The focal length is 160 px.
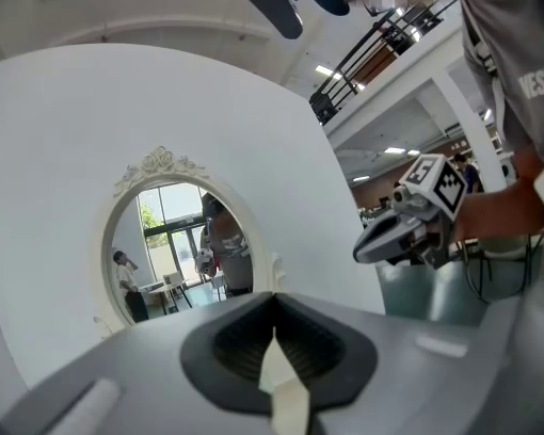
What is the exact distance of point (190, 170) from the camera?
50.2 cm

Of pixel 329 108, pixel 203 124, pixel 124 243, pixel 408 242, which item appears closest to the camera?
pixel 408 242

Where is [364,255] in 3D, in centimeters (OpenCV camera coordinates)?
(12.7, 5.3, 20.2)

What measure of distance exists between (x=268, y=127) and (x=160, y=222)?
68.1 centimetres

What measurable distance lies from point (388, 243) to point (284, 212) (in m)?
0.502

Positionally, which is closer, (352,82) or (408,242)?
(408,242)

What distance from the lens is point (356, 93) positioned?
7.412 feet

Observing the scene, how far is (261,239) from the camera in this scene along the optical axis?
22.07 inches

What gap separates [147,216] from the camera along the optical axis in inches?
16.98

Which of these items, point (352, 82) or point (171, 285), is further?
point (352, 82)

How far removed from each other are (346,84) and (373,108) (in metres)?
0.683

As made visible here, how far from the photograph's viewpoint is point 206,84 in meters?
0.678

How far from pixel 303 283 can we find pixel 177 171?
2.051 feet

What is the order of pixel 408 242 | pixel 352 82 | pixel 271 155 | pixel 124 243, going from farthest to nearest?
pixel 352 82 → pixel 271 155 → pixel 124 243 → pixel 408 242

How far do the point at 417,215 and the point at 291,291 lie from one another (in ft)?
1.712

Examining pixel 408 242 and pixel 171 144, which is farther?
pixel 171 144

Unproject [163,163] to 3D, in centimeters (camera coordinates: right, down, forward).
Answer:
(-34.2, -17.0, 43.3)

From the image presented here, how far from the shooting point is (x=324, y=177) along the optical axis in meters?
0.877

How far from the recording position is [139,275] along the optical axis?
0.389 m

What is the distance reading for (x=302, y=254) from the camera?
0.659 m

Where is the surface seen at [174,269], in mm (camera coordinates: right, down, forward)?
(-311, 167, 452)

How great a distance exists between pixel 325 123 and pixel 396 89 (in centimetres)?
152.0

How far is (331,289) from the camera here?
68.7 centimetres
